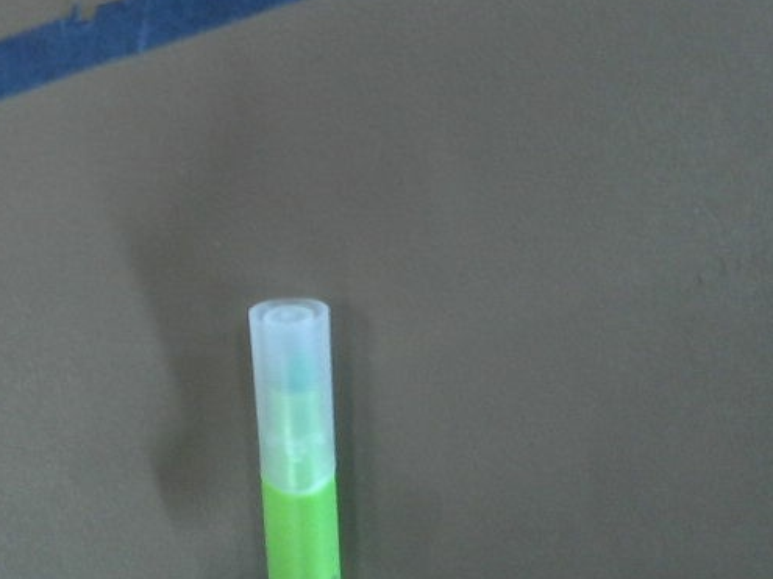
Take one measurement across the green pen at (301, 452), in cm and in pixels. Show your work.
Physical size ~ 1.5 cm
Edges: (260, 455), (335, 451)
Size in pixels = sqrt((335 - 260)**2 + (455 - 451)**2) = 75 px
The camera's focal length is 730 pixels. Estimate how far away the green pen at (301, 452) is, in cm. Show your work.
Depth = focal length * physical size / size in pixels = 730 * 1.5 / 75 = 14.6 cm
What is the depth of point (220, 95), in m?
0.140
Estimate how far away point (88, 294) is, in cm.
14.9
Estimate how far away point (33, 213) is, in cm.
14.4
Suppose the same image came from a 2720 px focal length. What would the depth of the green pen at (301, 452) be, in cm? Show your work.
Depth = focal length * physical size / size in pixels = 2720 * 1.5 / 75 = 54.4 cm
